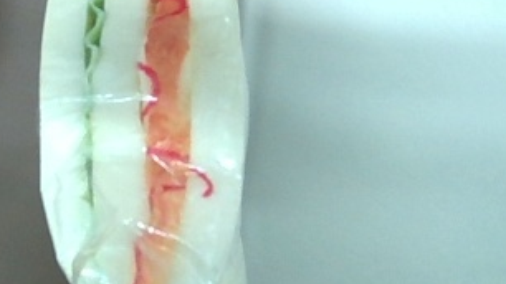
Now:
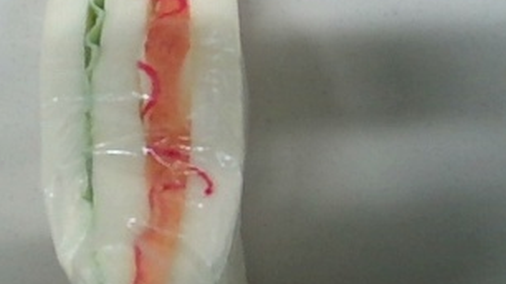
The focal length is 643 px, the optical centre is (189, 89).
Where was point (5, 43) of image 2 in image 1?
[485, 151]
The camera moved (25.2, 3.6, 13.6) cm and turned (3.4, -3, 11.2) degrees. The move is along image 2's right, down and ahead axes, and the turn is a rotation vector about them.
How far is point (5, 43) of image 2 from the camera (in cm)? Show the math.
Same point in image 1: (485, 151)
Lens distortion: small
Corrected for the turn = (485, 151) rotated by (-3.4, 3, -11.2) degrees = (539, 128)
Shift in x = 539 - 5 = 534 px
Pixels from centre = 539 - 189 = 350 px
Depth = (focal length * move right - pixels from centre * move ahead) / shift = (643 * 25.2 - 350 * 13.6) / 534 = (16203.6 - 4760) / 534 = 11443.6 / 534 = 21.4 cm
